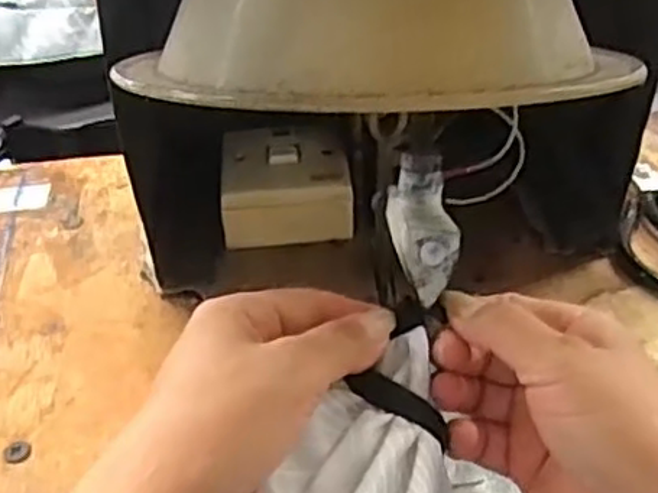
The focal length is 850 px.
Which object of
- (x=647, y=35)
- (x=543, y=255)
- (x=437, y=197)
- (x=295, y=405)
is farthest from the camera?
(x=543, y=255)

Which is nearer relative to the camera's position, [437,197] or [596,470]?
[596,470]

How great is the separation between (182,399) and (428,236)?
0.118 metres

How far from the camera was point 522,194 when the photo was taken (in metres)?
0.603

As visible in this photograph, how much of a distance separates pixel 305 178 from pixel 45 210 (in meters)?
0.203

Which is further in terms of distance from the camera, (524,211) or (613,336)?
(524,211)

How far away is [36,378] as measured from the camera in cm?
48.1

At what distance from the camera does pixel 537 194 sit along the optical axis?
60.1cm

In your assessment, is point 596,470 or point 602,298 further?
point 602,298

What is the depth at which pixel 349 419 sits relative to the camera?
1.028ft

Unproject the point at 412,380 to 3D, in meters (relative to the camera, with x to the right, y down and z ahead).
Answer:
(0.032, 0.051, 0.324)

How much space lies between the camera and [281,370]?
0.909ft

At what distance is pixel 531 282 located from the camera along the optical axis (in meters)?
0.537

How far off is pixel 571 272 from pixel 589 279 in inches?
0.47

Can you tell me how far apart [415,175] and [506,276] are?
0.639 feet

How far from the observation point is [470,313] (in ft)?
1.090

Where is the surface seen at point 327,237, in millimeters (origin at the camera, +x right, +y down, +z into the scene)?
(-1, -6, 562)

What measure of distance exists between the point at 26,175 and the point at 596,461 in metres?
0.512

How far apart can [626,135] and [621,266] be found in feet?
0.276

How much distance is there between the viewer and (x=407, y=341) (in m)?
0.333

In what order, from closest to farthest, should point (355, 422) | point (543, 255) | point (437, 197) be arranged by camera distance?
1. point (355, 422)
2. point (437, 197)
3. point (543, 255)

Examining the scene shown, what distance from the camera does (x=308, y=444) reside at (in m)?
0.298

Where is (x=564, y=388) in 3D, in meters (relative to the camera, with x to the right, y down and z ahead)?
(0.081, 0.049, 0.296)
